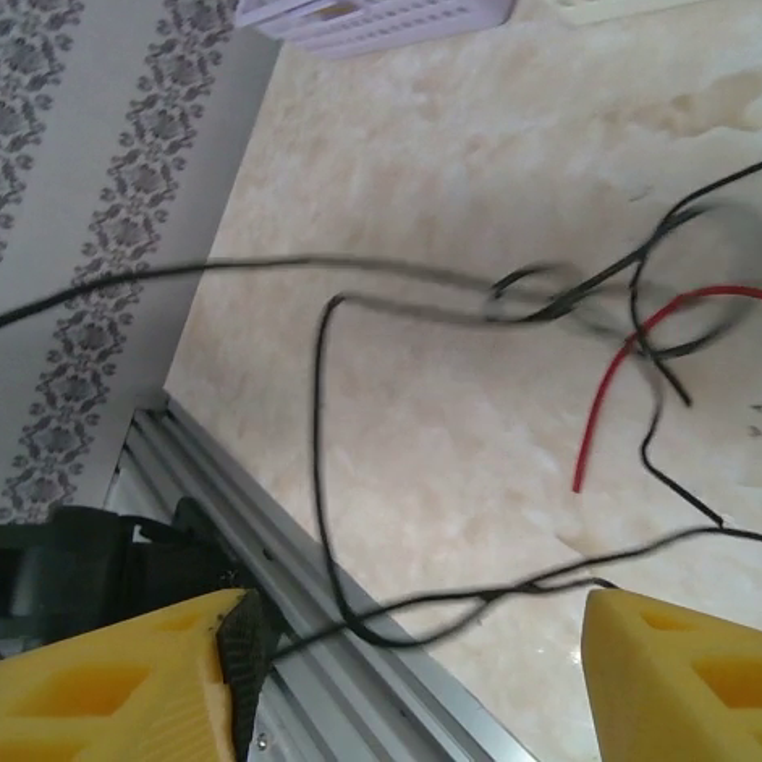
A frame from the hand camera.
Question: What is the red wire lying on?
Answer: The red wire is lying on a pale, marbled surface.

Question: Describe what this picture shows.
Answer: Black cables and a red wire lie on a pale marbled surface beside a metal rail and a patterned wall, with parts of plastic baskets at the top and yellow gripper fingers at the bottom.

Question: Need the vertical delta between the gripper's pointing axis and the aluminium rail near (371,688) in end-effector coordinates. I need it in centimeters.
Answer: 22.1 centimeters down

Question: distance left right from fingers to the aluminium rail near (371,688), in centimeters?
Answer: 2.5 centimeters to the left

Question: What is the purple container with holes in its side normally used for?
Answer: It is normally used for holding and storing small items.

